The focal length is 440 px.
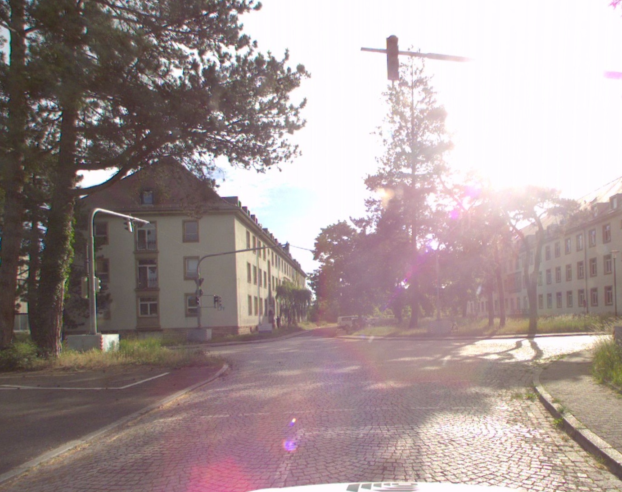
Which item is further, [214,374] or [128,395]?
[214,374]

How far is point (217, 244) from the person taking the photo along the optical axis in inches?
1724

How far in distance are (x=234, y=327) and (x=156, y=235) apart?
11.2 m

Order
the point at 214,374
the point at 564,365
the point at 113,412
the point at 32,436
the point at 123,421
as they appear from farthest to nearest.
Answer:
the point at 214,374 > the point at 564,365 > the point at 113,412 > the point at 123,421 > the point at 32,436

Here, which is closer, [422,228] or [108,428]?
[108,428]

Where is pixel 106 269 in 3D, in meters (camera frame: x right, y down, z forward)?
(-18.60, 2.50, 44.15)

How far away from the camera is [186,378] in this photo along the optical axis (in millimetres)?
11977

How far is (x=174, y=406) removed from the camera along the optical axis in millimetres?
8417

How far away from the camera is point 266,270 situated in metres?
58.0

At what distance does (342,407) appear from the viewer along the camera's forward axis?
701cm

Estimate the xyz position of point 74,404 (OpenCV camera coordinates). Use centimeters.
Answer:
(-446, 303, 875)

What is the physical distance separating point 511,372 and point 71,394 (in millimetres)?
10334

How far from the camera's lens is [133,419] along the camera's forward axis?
297 inches

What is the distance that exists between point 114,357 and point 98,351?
6.66 ft

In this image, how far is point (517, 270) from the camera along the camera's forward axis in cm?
7198

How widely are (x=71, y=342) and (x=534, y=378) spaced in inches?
688

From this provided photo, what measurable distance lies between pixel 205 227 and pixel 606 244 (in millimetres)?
43139

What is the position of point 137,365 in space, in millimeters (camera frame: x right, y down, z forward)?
(-5525, 3857, 14675)

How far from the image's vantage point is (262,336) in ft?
128

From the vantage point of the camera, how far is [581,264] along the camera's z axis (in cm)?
5139

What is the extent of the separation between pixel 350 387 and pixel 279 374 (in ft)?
11.4

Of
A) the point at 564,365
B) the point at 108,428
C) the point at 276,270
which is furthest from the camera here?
the point at 276,270
